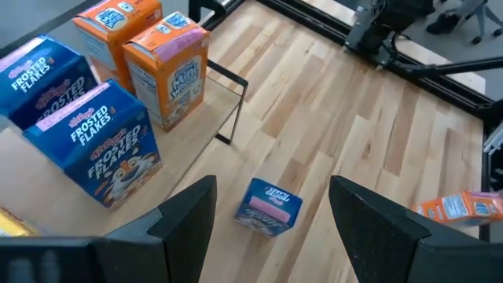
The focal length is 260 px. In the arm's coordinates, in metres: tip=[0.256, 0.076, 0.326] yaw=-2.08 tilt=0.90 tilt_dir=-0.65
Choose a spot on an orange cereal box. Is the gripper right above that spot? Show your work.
Orange cereal box: pixel (468, 208)
Where the gripper would land: (223, 265)
Error right in the picture ~ 0.366 m
Error up in the picture ~ 0.074 m
Picture right, in the arm's axes = (cos(yaw), sin(yaw)) = (cos(-2.08), sin(-2.08)) = (-0.487, -0.873)
Picture up, in the arm's axes = (-sin(yaw), cos(yaw)) = (0.873, -0.487)
Move = error right * picture right + error up * picture up = 0.366 * (-0.487, -0.873) + 0.074 * (0.873, -0.487) = (-0.114, -0.356) m
Goal = tip + move = (0.256, 0.076) + (-0.114, -0.356) = (0.142, -0.280) m
Length of the move = sqrt((-0.114)**2 + (-0.356)**2) = 0.374 m
Lined up (within 0.02 m)? 0.374 >= 0.02, so no
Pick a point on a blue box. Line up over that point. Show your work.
Blue box: pixel (269, 207)
Where the gripper would land: (223, 265)
Error right in the picture ~ 0.048 m
Error up in the picture ~ 0.056 m
Picture right, in the arm's axes = (cos(yaw), sin(yaw)) = (cos(-2.08), sin(-2.08)) = (-0.487, -0.873)
Picture up, in the arm's axes = (-sin(yaw), cos(yaw)) = (0.873, -0.487)
Move = error right * picture right + error up * picture up = 0.048 * (-0.487, -0.873) + 0.056 * (0.873, -0.487) = (0.026, -0.069) m
Goal = tip + move = (0.256, 0.076) + (0.026, -0.069) = (0.282, 0.007) m
Length of the move = sqrt(0.026**2 + (-0.069)**2) = 0.074 m
Lined up to begin with (within 0.02 m)? 0.074 >= 0.02, so no
